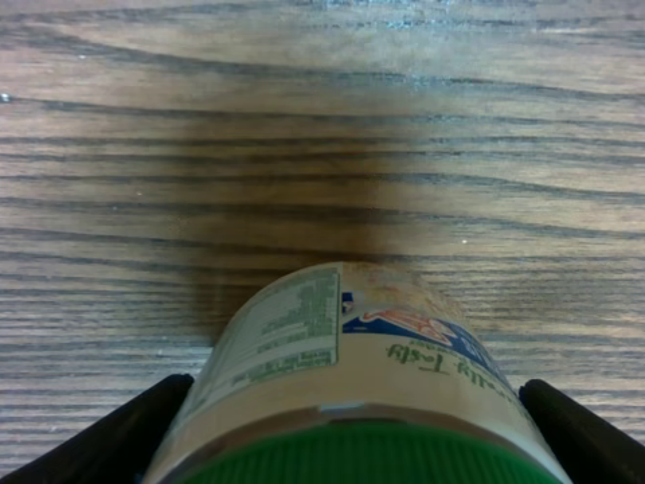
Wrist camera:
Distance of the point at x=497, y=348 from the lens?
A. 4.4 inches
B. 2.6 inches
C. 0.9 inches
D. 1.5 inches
A.
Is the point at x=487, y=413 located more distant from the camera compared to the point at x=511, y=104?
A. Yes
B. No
B.
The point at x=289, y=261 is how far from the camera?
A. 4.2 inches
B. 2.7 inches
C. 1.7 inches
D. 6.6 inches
A.
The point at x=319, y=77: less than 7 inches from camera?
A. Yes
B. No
A.
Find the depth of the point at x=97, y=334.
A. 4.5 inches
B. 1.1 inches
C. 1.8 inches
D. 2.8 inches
A.
